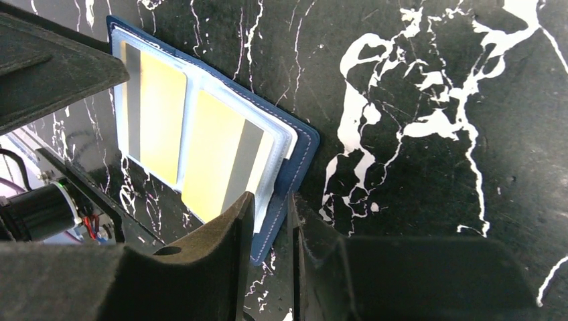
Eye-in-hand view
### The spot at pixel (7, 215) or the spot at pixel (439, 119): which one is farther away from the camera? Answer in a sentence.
The farther one is the spot at pixel (7, 215).

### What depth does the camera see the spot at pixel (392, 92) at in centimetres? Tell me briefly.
Close to 11.4 centimetres.

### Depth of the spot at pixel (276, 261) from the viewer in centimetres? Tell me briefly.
18.9 centimetres.

